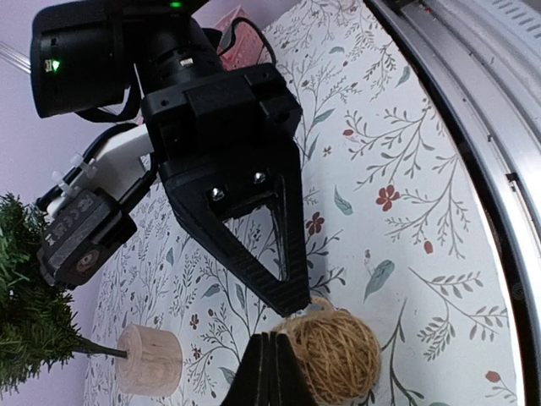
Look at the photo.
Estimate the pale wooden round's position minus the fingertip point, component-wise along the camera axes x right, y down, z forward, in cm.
-11.7, 12.0, 14.2
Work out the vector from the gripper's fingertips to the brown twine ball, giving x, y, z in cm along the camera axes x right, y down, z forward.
3.3, 2.1, 3.0
